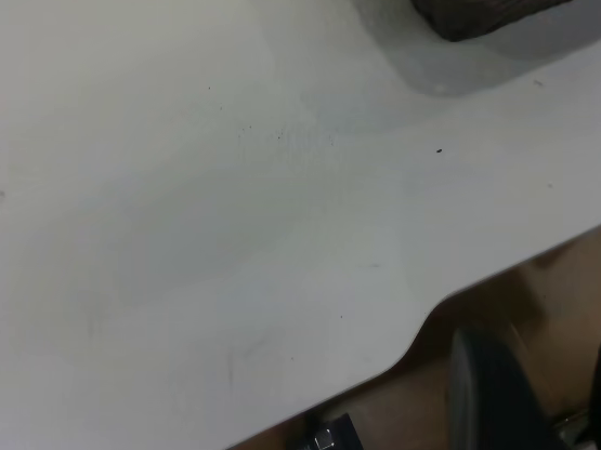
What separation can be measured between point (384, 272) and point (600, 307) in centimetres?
98.1

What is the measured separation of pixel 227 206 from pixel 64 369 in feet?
0.47

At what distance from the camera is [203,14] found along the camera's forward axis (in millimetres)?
484

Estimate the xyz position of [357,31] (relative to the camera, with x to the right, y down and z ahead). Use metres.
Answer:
(0.041, -0.139, 0.478)

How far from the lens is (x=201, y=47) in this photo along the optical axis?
476 mm

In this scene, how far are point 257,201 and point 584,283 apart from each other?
101.0 cm

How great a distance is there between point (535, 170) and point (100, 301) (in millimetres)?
297

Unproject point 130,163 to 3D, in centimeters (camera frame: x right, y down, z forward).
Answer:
(-11.6, -4.2, 45.1)

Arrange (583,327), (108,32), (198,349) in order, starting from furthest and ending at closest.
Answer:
(583,327)
(108,32)
(198,349)

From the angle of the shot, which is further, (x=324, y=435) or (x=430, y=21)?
(x=324, y=435)

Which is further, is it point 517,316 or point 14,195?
point 517,316

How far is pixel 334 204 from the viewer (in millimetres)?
440

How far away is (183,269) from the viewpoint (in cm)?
42.9

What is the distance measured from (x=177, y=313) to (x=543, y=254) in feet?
0.78

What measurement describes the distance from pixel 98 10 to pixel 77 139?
0.336 feet

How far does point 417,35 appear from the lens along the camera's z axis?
476 mm

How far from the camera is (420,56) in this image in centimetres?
47.1

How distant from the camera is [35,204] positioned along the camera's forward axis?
444 mm

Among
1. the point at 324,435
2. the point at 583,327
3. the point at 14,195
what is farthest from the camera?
the point at 583,327

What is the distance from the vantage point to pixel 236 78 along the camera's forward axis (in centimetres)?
46.9

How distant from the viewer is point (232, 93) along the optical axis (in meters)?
0.47

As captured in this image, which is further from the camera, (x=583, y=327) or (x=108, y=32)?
(x=583, y=327)

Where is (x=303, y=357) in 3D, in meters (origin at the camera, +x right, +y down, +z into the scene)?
(0.002, 0.082, 0.412)
